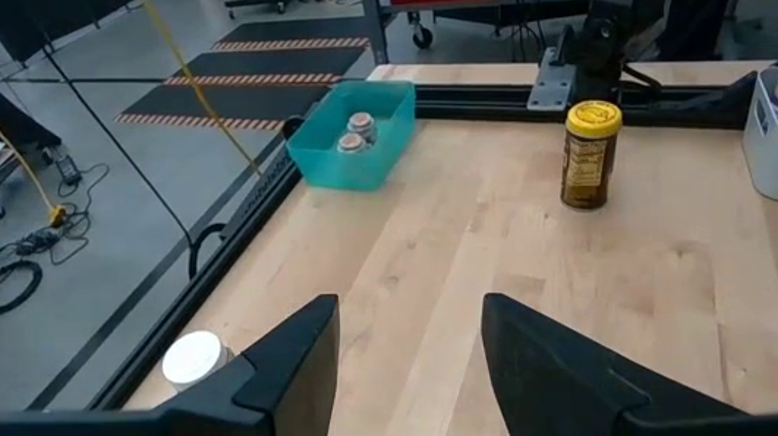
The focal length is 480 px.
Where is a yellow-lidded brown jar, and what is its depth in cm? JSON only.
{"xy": [595, 116], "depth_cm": 45.9}
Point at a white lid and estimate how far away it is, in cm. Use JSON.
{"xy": [194, 357], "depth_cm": 34.4}
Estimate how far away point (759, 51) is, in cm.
207.1
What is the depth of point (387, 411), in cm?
39.6
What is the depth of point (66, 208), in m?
2.429
